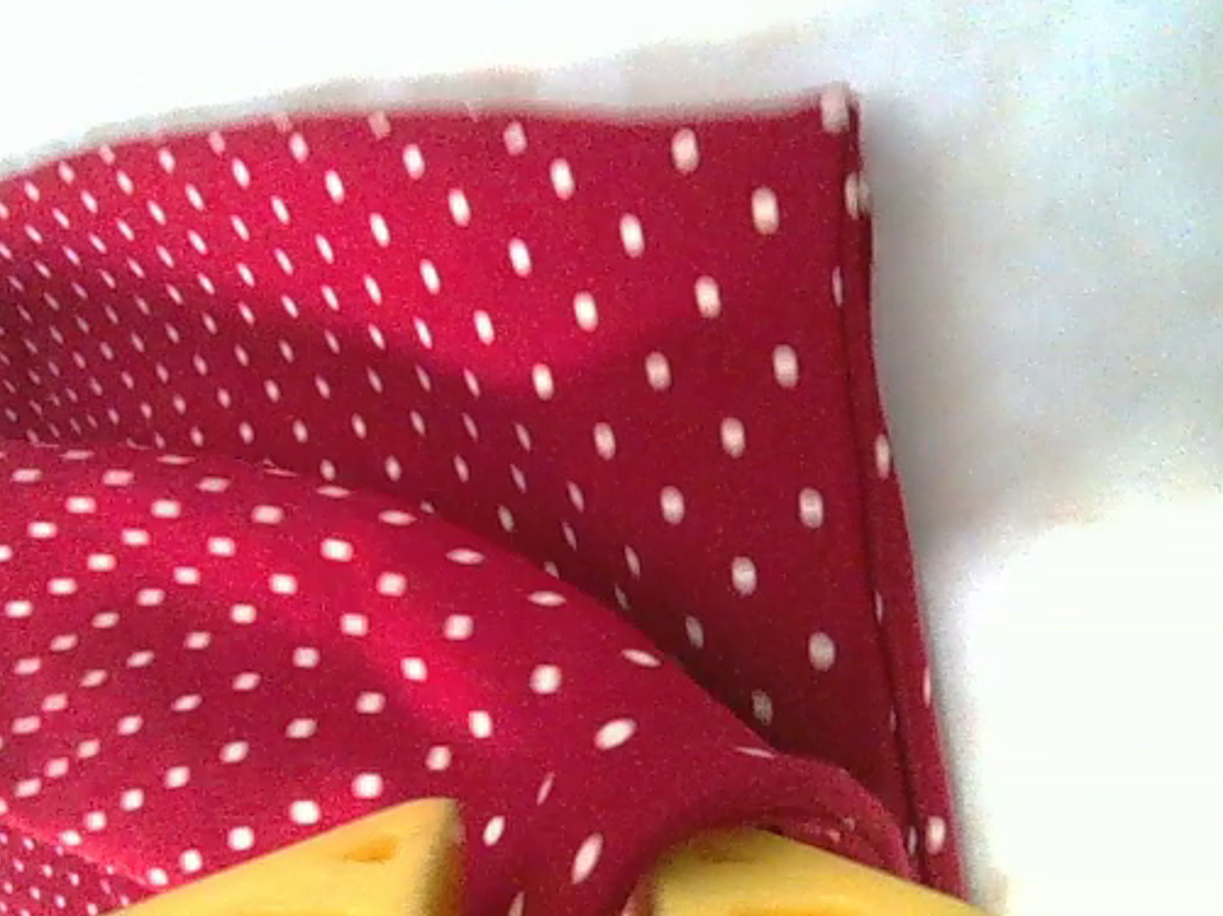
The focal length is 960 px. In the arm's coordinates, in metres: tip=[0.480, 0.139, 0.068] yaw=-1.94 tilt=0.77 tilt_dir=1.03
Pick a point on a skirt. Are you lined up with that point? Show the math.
Skirt: at (367, 426)
Going straight down, the gripper lands at: (787, 669)
Offset right in the image ≈ -0.088 m
Offset up in the image ≈ 0.016 m
Image right, in the arm's axes = (cos(yaw), sin(yaw)) = (cos(-1.94), sin(-1.94)) = (-0.361, -0.933)
Image up, in the arm's axes = (-sin(yaw), cos(yaw)) = (0.933, -0.361)
Move = offset right × image right + offset up × image up = -0.088 × (-0.361, -0.933) + 0.016 × (0.933, -0.361) = (0.047, 0.076) m
New position = tip + move = (0.480, 0.139) + (0.047, 0.076) = (0.527, 0.215) m
Distance to move = √(0.047² + 0.076²) = 0.089 m
Lined up (within 0.02 m)? 0.089 ≥ 0.02, so no
